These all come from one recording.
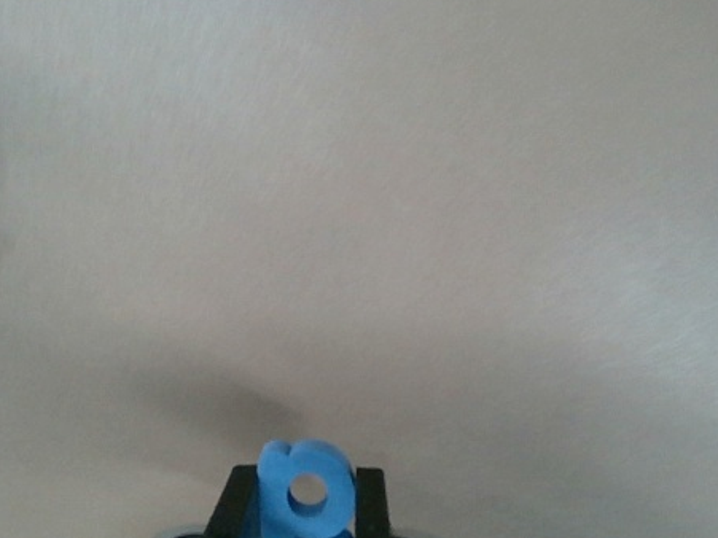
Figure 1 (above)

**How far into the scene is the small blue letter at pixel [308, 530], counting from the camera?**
14.4 cm.

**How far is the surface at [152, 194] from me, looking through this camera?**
17.8 cm or so.

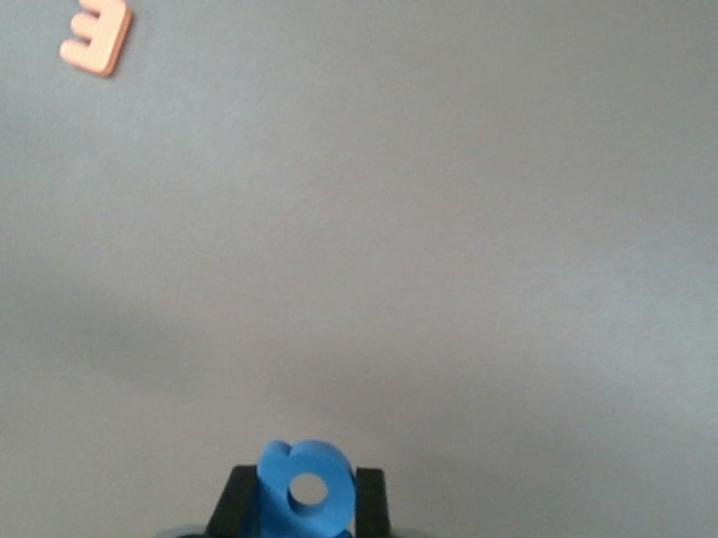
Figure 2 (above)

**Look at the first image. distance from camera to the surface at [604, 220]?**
I'd say 18.6 cm.

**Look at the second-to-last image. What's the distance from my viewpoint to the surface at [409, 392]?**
Approximately 18.7 cm.

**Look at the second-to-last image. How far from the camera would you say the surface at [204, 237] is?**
I'd say 18.0 cm.

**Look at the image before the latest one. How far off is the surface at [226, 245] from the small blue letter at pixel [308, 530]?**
That's roughly 8.2 cm.

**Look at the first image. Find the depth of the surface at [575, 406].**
I'd say 19.0 cm.

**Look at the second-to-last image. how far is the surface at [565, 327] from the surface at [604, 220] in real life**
I get 3.4 cm.

